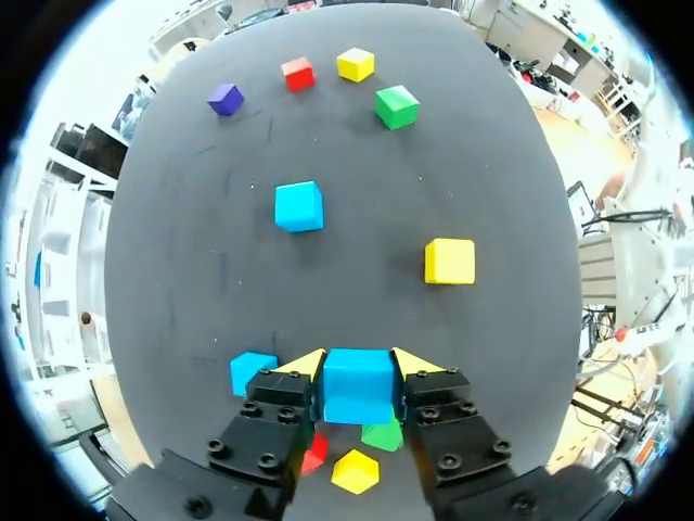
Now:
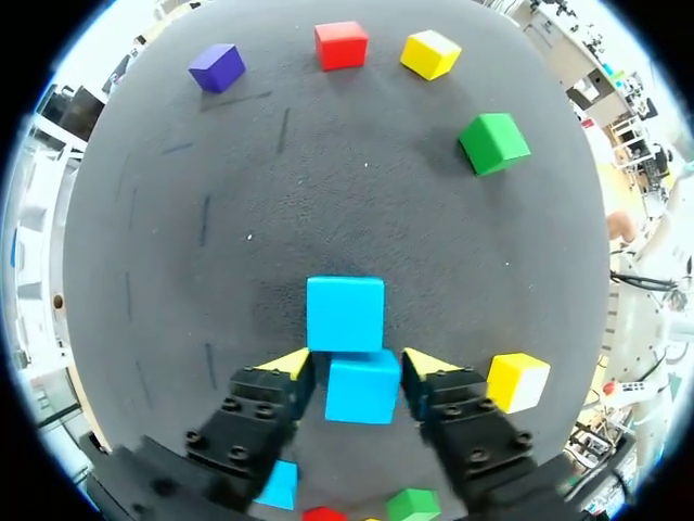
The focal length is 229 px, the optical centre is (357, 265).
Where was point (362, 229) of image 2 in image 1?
[315, 172]
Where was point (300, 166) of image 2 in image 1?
[281, 147]
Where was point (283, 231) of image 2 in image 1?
[272, 181]
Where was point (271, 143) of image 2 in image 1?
[264, 139]
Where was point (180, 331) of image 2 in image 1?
[208, 255]
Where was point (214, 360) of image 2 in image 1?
[228, 268]
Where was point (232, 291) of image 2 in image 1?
[243, 219]
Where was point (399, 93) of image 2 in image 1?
[338, 95]
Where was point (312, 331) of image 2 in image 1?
[280, 212]
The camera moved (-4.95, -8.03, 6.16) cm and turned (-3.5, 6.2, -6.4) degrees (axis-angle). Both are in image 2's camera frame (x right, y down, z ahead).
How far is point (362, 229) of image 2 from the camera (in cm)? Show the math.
In image 1: (315, 172)
Lens distortion: too large to triangulate
Estimated depth: about 11.8 cm
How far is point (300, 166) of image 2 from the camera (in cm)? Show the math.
In image 1: (281, 147)
Lens distortion: too large to triangulate
Estimated depth: about 11.7 cm
